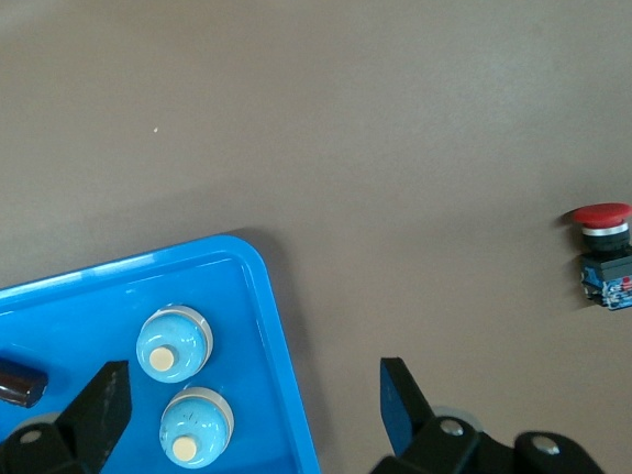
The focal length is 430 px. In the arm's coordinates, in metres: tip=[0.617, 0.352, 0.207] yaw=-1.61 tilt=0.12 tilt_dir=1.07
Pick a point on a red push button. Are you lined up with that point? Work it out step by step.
Red push button: at (601, 255)
Going straight down, the gripper lands at: (295, 265)
Offset right in the image ≈ 0.242 m
Offset up in the image ≈ 0.012 m
Image right, in the arm's axes = (cos(yaw), sin(yaw)) = (cos(-1.61), sin(-1.61)) = (-0.039, -0.999)
Image up, in the arm's axes = (-sin(yaw), cos(yaw)) = (0.999, -0.039)
Move = offset right · image right + offset up · image up = 0.242 · (-0.039, -0.999) + 0.012 · (0.999, -0.039) = (0.003, -0.242) m
Goal = tip + move = (0.617, 0.352) + (0.003, -0.242) = (0.620, 0.110) m
Distance to move = √(0.003² + (-0.242)²) = 0.242 m
Lined up (within 0.02 m)? 0.242 ≥ 0.02, so no
